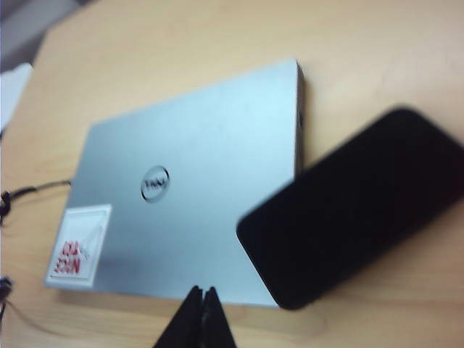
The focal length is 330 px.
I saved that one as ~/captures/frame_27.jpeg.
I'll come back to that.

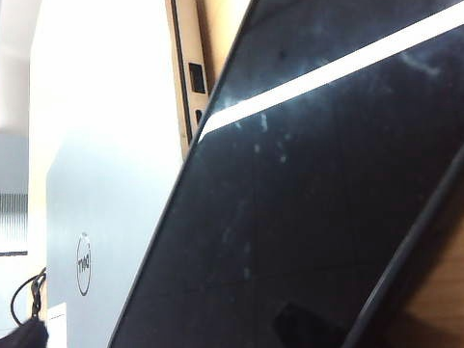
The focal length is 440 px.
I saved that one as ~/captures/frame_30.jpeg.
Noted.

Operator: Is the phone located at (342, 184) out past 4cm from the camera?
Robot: Yes
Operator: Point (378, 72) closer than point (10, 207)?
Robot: Yes
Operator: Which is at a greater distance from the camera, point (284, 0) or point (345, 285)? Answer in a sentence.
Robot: That's point (284, 0).
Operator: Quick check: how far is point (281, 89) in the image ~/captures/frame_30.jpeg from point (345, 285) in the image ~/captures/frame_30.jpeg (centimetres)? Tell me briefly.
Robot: ~4.4cm
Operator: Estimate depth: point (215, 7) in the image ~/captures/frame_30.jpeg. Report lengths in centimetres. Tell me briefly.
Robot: Around 16.5cm.
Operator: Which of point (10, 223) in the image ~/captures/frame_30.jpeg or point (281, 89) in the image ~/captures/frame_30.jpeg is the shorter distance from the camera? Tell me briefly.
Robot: point (281, 89) in the image ~/captures/frame_30.jpeg
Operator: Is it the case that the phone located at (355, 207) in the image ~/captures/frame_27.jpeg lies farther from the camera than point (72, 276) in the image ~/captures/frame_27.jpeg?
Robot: No
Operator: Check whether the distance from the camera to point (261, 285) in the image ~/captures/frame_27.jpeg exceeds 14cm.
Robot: Yes
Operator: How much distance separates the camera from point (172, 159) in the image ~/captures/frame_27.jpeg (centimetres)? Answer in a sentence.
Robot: Point (172, 159) in the image ~/captures/frame_27.jpeg sits about 35.6cm away.
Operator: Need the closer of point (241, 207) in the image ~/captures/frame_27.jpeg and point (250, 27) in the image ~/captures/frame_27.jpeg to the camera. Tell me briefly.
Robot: point (241, 207) in the image ~/captures/frame_27.jpeg
